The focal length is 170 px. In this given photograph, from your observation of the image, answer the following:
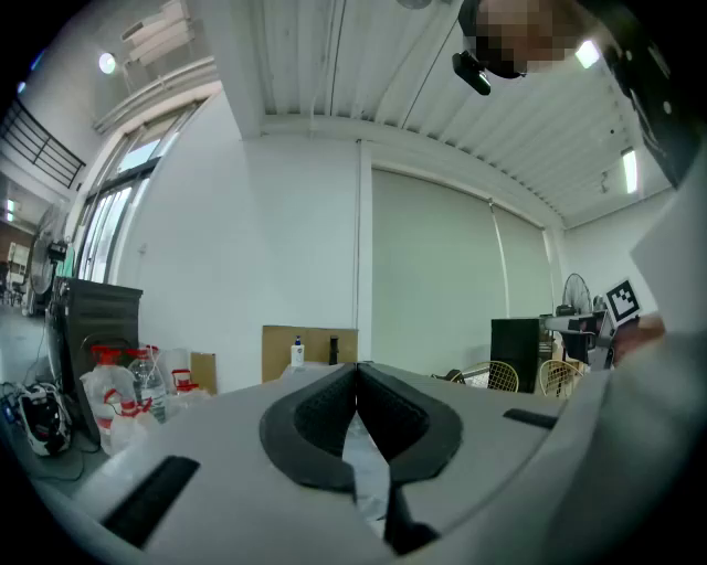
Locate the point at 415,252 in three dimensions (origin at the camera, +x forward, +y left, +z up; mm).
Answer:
(1352, -544, 250)

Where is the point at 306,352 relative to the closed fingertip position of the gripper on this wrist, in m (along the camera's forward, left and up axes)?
(0.844, 0.286, -0.385)

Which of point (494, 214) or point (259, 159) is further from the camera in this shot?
point (494, 214)

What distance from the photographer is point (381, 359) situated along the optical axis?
3.919ft

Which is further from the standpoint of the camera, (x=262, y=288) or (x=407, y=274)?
(x=407, y=274)

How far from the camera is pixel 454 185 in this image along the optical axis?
4.913ft

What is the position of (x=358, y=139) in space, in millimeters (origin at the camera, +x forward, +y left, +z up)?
(1230, -58, 1282)

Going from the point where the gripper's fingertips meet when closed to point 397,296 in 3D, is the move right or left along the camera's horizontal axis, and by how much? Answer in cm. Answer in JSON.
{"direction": "right", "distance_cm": 34.7}

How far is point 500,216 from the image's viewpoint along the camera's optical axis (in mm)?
1630

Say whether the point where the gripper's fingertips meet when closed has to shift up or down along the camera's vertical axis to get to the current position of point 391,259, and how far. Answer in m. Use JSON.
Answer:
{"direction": "up", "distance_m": 0.227}

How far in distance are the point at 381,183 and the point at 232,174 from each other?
1.28 meters

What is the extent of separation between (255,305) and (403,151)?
69.26 inches

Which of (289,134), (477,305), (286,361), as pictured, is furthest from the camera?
(477,305)

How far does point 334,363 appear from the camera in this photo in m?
0.88

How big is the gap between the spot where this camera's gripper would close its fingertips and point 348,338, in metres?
0.94

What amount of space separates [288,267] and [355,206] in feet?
2.10

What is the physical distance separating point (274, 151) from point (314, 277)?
1.13m

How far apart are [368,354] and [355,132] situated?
1.80 meters

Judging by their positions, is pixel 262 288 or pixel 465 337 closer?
pixel 262 288

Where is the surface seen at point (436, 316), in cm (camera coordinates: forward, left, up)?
(130.9, -72.2, -29.7)

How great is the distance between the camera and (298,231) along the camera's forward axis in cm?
106.4

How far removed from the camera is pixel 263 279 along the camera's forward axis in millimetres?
988

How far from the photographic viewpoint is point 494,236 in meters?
1.55

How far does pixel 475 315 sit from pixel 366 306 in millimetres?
1165

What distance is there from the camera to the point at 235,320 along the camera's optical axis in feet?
3.03

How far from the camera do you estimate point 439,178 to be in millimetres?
1455

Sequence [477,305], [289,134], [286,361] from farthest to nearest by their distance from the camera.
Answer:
[477,305], [289,134], [286,361]
